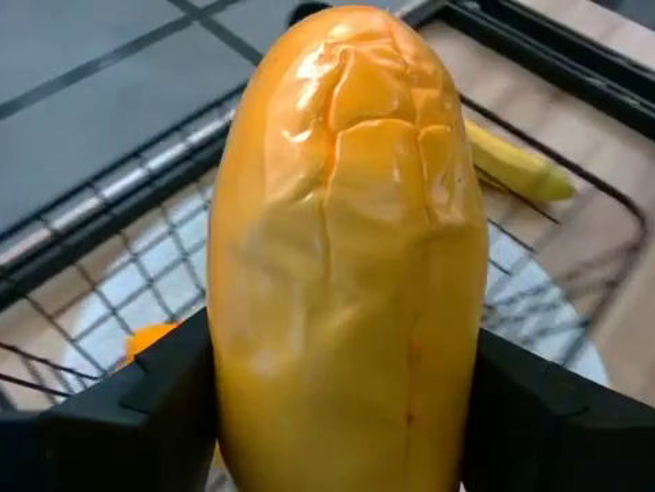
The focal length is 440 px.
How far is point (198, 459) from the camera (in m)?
0.078
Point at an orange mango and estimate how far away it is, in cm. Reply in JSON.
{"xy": [347, 246], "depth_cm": 6.4}
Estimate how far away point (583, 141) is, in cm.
42.7
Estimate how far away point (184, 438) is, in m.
0.071
